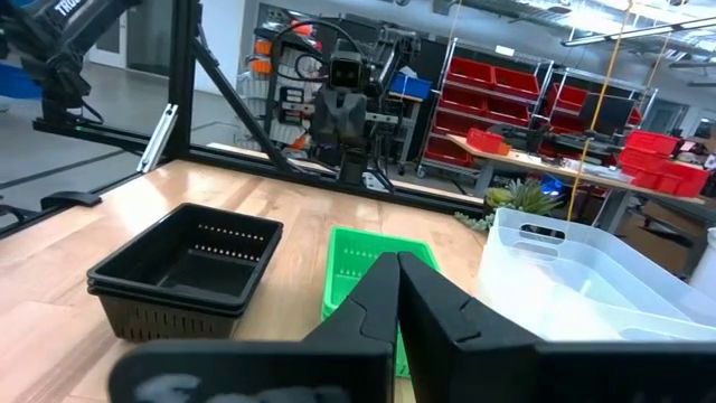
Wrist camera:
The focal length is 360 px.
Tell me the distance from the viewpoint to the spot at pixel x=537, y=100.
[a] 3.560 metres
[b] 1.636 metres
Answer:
[a] 3.560 metres
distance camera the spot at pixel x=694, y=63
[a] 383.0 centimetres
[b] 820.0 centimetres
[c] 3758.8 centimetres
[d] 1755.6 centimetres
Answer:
[a] 383.0 centimetres
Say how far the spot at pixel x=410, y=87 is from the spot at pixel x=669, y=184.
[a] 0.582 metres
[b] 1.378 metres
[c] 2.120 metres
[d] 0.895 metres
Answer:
[c] 2.120 metres
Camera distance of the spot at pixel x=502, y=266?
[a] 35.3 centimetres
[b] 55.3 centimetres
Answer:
[a] 35.3 centimetres
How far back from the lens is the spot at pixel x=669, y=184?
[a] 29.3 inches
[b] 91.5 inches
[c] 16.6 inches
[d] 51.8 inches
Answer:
[b] 91.5 inches
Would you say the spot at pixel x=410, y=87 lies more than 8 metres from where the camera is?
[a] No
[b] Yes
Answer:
[a] No
